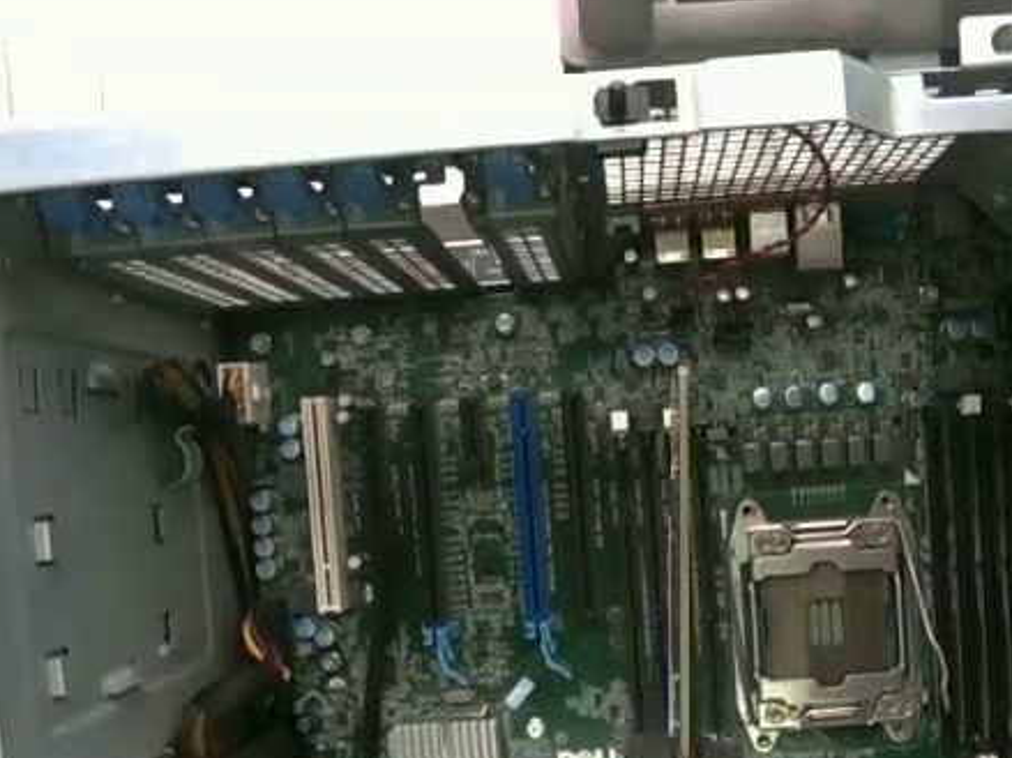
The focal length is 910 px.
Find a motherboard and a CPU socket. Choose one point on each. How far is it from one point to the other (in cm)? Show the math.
Motherboard: at (473, 461), depth ≈ 37.0 cm
CPU socket: at (821, 618), depth ≈ 36.9 cm
Gap in the image plane ≈ 15.5 cm
Depth gap = 37.0 − 36.9 = 0.1 cm
Distance = √(gap in the image plane² + depth gap²) = √(15.5² + 0.1²) = 15.5 cm
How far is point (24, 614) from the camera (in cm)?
24.4
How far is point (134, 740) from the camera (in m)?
0.290
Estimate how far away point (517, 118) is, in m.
0.216
